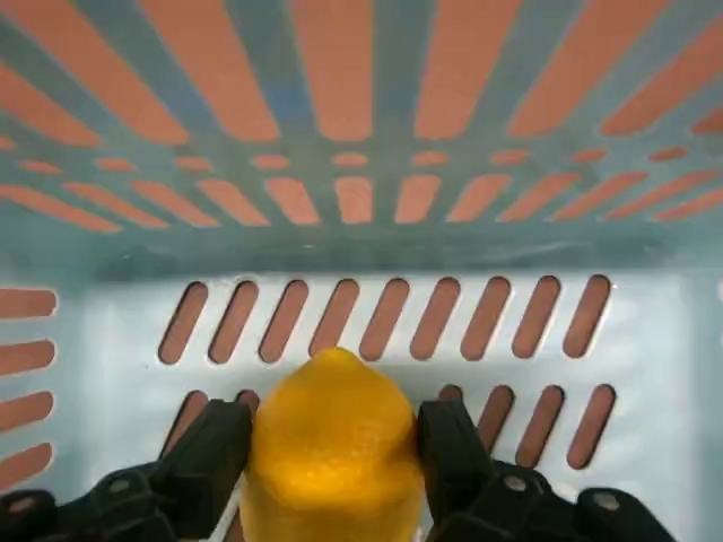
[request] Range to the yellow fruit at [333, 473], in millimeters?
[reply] 118 millimeters
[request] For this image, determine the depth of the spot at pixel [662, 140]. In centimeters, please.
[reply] 10 centimeters
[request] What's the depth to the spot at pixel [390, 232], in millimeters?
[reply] 179 millimeters
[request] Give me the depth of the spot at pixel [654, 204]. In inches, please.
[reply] 6 inches
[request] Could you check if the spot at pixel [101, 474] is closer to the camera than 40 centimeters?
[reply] Yes
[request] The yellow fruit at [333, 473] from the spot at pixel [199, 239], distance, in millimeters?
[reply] 112 millimeters
